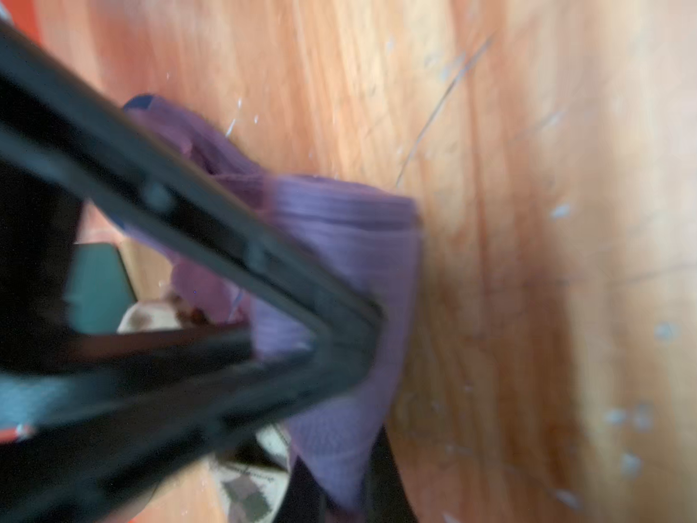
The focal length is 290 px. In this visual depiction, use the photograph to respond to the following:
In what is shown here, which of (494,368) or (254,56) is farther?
(254,56)

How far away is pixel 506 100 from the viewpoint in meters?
0.064

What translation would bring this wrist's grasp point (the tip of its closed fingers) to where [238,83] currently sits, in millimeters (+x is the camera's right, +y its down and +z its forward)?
(-45, -122, 30)

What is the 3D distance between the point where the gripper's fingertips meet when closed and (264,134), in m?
0.105

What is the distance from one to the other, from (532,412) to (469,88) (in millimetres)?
72

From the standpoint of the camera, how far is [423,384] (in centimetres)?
8.9

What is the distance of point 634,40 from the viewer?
5.1cm

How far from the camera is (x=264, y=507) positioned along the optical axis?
0.222 feet

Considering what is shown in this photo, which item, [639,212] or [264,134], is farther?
[264,134]

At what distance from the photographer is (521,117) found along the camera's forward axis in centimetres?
6.3

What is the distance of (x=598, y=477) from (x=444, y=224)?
0.195ft

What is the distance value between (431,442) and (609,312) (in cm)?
5.8

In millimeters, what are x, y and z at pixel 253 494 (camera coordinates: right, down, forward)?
(-21, 47, 65)

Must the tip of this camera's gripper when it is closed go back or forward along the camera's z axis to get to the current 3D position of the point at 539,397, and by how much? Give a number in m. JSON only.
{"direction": "back", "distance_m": 0.026}

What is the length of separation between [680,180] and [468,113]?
38mm

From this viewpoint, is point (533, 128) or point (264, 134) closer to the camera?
point (533, 128)

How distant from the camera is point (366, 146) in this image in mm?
88

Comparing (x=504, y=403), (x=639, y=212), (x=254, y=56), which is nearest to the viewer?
(x=639, y=212)

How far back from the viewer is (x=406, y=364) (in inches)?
3.60

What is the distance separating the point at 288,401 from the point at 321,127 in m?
0.080

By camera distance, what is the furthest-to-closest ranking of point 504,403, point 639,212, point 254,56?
point 254,56
point 504,403
point 639,212

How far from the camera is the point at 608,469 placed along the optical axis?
0.208 feet

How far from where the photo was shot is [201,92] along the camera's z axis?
14.6 centimetres

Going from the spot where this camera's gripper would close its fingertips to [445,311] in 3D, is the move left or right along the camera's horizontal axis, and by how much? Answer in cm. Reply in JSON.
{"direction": "right", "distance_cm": 3.0}

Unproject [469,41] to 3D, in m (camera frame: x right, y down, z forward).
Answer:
(0.027, -0.047, 0.066)

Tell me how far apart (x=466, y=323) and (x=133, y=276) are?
32.1 centimetres

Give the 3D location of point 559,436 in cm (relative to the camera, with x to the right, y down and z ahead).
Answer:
(4.7, 3.6, 6.8)
